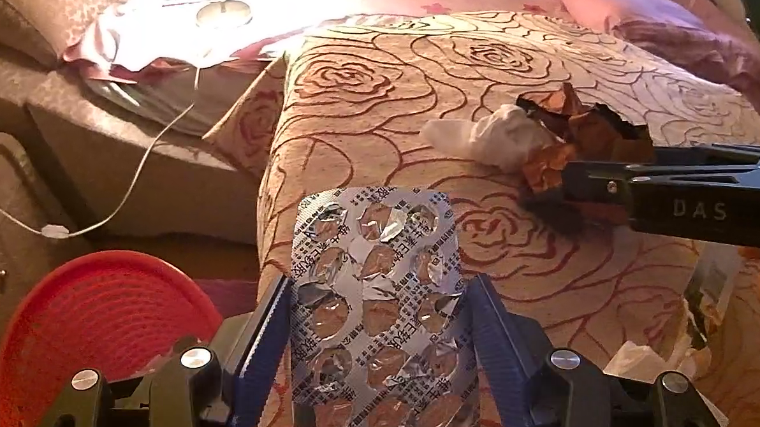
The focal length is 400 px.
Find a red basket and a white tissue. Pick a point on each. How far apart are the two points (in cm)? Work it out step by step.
Red basket: at (109, 311), depth ≈ 24.2 cm
White tissue: at (503, 139), depth ≈ 21.3 cm
Offset in the image plane ≈ 30.3 cm
Depth offset = 24.2 - 21.3 = 2.9 cm
Total distance = √(offset in the image plane² + depth offset²) = √(30.3² + 2.9²) = 30.4 cm
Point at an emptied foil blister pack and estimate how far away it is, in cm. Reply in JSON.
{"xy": [386, 394], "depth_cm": 10.1}
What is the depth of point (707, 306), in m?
0.135
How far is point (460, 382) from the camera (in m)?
0.103
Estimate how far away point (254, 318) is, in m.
0.093
